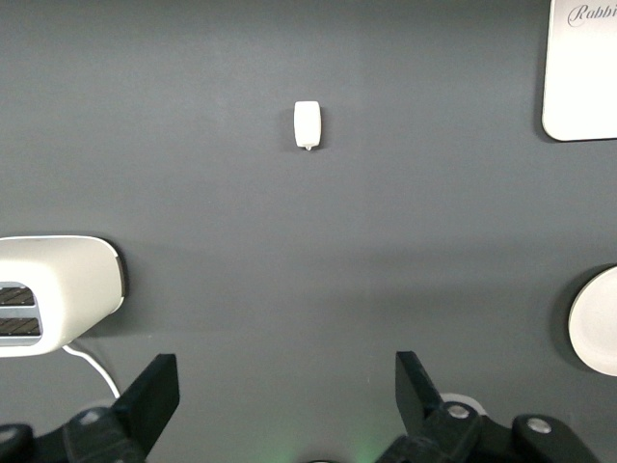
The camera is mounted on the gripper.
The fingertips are 44.3 centimeters off the table.
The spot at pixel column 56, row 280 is 15.1 centimeters above the table.
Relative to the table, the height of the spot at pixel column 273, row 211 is 0.0 centimeters.
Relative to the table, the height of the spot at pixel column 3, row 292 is 14.4 centimeters.
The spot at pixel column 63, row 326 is 15.6 centimeters above the table.
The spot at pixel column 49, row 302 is 16.4 centimeters above the table.
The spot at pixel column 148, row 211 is 0.0 centimeters above the table.
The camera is 59.0 centimeters above the table.
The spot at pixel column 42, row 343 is 16.4 centimeters above the table.
